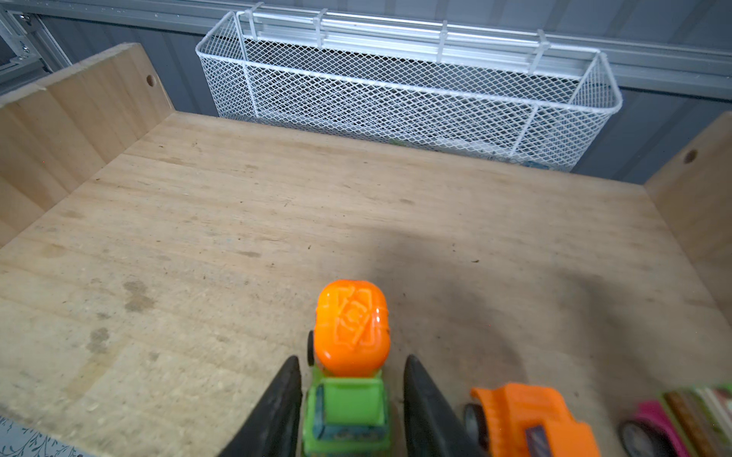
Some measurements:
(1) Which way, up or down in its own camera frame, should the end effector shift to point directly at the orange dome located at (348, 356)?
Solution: up
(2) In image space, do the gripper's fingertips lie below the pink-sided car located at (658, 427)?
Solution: no
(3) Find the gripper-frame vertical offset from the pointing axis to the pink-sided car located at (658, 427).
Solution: 0.8 cm down
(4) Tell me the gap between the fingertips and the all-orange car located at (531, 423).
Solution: about 5.7 cm
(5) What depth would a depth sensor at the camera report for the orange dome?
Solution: about 7.8 cm
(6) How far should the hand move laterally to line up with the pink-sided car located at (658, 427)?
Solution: 10.2 cm right
